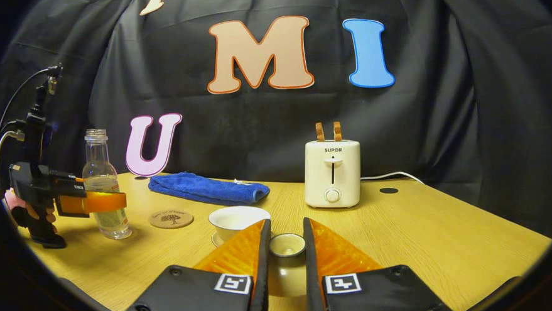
i need the depth for the white toaster at (x=331, y=173)
Close to 16.6in.
What distance is the round brown coaster at (x=171, y=218) from the camera at?
About 14.3in from the camera.
Of the folded blue towel at (x=208, y=189) and point (x=444, y=208), which one is farther from the camera?
The folded blue towel at (x=208, y=189) is deeper.
Point (x=355, y=63) and point (x=245, y=156): how much farther off is the second one?
Estimated 6.8in.
Need depth of the teacup lid at (x=287, y=245) from the camera.
Depth: 4.9in.
Is point (x=178, y=140) farther from the camera than point (x=308, y=151), or is it the other way around?
Farther: point (x=178, y=140)
